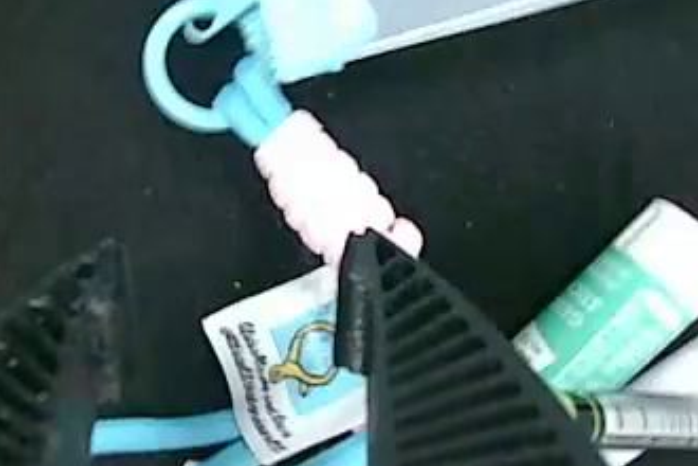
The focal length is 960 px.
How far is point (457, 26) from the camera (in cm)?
17.6
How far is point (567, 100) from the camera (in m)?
0.183
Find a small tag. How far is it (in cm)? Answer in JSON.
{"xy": [295, 399], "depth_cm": 17.9}
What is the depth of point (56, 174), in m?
0.172
